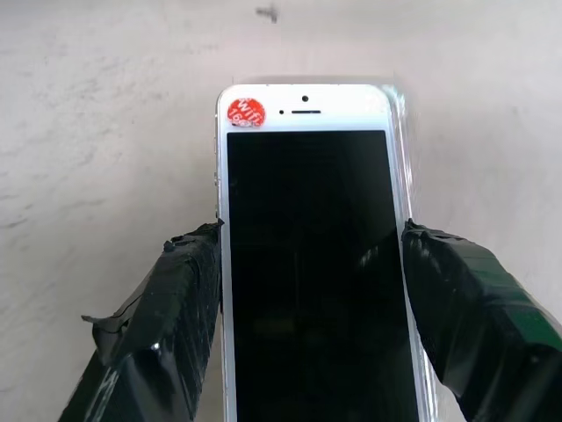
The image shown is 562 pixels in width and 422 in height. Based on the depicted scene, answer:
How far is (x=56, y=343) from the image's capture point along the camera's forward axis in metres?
0.099

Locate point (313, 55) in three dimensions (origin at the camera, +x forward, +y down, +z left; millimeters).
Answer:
(123, -55, -13)

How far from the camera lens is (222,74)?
4.67 inches

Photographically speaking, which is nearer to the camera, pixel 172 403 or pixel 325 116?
pixel 172 403

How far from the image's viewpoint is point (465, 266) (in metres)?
0.068

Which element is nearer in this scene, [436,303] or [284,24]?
[436,303]

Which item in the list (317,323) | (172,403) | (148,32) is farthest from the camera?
(148,32)

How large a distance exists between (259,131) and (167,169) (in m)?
0.032

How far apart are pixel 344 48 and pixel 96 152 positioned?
93 mm

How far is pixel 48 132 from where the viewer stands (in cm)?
11.1

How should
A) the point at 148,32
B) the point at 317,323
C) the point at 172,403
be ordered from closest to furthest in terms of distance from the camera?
the point at 172,403 → the point at 317,323 → the point at 148,32

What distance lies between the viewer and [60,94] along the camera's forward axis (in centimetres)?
11.4

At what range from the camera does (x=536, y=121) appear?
0.128 meters

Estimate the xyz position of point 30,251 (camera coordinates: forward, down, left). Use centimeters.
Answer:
(10.4, 1.2, 7.5)

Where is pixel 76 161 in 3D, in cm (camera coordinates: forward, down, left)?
(11.0, -1.6, 6.4)

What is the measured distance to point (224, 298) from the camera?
9.7 centimetres

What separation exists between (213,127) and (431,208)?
0.254 ft

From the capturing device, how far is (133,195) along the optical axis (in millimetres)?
109

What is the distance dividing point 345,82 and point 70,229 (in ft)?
0.340

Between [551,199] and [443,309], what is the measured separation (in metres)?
0.081

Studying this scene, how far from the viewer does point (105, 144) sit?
112mm

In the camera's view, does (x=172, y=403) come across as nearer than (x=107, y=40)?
Yes

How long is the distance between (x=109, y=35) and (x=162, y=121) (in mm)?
38
